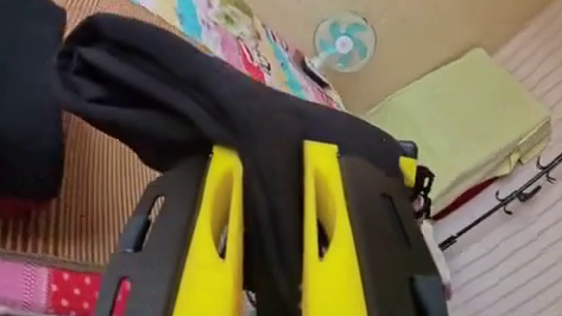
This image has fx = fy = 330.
The z-distance from the camera to the green cushion is 244 cm.
In reality, the small fan is 39 cm wide.
The real-world distance between the green cushion and the small fan is approximately 123 cm.
